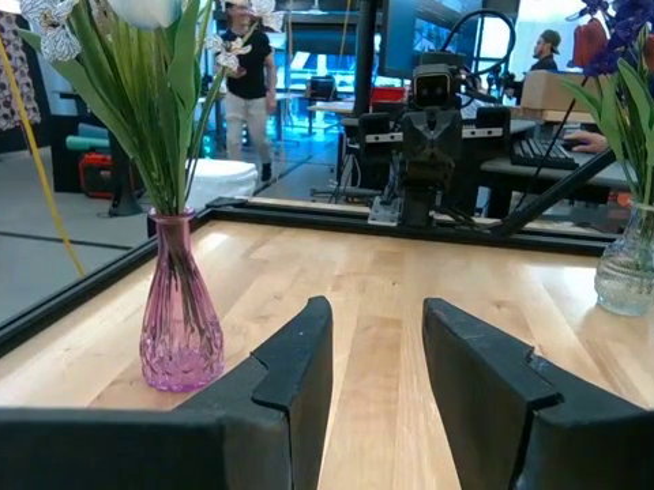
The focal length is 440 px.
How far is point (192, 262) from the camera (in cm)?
34.9
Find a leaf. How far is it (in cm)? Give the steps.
Location: (639, 94)
Edges: (626, 61), (650, 122)
Size in pixels = √((650 − 626)² + (122 − 61)²) = 66 px
Physical size ≈ 6.4 cm
Distance from the camera = focal length × physical size / size in pixels = 440 × 6.4 / 66 = 42.7 cm
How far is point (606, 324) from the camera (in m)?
0.497
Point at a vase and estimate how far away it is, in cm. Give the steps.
Location: (181, 334)
Edges: (181, 215), (181, 391)
Size in pixels = 391 − 215 = 176 px
Physical size ≈ 14.3 cm
Distance from the camera = focal length × physical size / size in pixels = 440 × 14.3 / 176 = 35.8 cm
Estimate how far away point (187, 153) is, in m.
0.329
